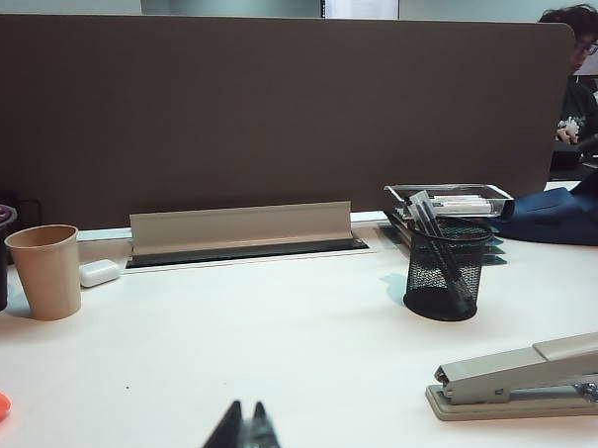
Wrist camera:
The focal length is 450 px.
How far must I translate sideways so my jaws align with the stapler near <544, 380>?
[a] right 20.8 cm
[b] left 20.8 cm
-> a
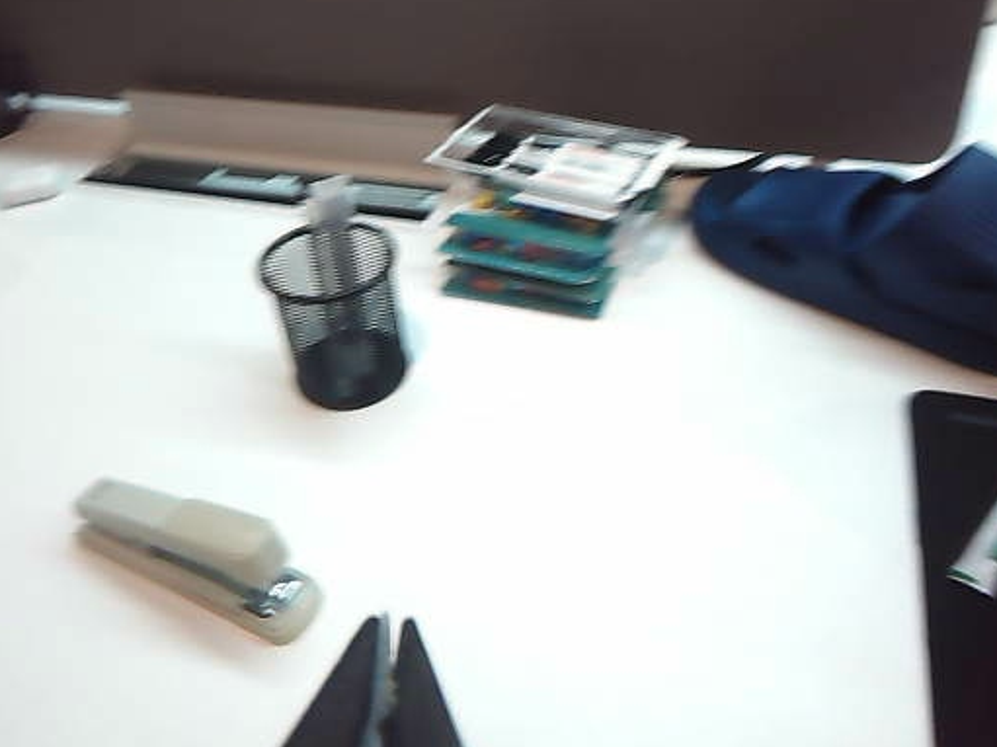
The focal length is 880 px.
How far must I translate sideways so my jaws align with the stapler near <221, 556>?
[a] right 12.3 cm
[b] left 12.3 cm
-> b
